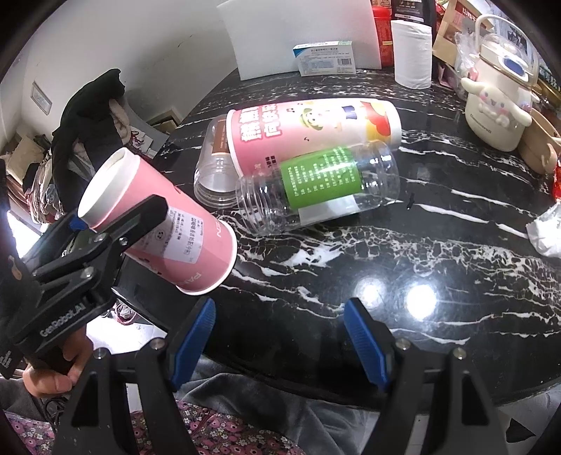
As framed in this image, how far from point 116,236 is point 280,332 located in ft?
0.457

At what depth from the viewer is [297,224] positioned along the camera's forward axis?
17.3 centimetres

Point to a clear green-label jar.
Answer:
(323,182)

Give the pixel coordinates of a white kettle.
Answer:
(498, 98)

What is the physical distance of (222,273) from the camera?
7.82 inches

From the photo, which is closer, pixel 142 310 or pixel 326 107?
pixel 326 107

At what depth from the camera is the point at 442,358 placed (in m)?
0.062

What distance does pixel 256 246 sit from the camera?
208 mm

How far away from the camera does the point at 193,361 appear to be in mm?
80

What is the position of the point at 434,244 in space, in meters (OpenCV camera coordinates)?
(0.137, 0.002, 0.154)

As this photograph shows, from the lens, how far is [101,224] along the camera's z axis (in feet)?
0.336

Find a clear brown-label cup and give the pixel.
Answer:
(216, 161)

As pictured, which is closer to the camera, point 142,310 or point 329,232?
point 329,232

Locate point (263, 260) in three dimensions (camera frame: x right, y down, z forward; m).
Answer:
(-0.014, 0.017, 0.199)

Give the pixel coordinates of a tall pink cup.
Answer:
(316, 130)

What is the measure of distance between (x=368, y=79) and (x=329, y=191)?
0.342m

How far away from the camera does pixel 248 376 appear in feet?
0.529

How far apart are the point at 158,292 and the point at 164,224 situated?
5.23 inches

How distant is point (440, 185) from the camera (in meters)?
0.174

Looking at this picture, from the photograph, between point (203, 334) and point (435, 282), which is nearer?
point (203, 334)

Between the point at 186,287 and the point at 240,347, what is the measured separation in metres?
0.078
